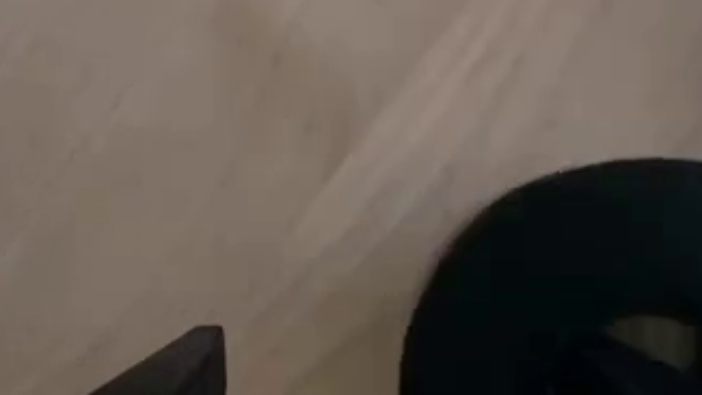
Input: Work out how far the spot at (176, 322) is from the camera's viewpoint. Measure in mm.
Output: 132
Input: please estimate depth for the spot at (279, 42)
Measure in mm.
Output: 142
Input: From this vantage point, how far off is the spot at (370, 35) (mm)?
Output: 144
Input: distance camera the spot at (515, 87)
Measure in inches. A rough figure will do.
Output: 6
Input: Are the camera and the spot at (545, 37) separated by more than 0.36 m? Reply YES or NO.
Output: NO
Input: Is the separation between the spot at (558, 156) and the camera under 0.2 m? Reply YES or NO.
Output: YES
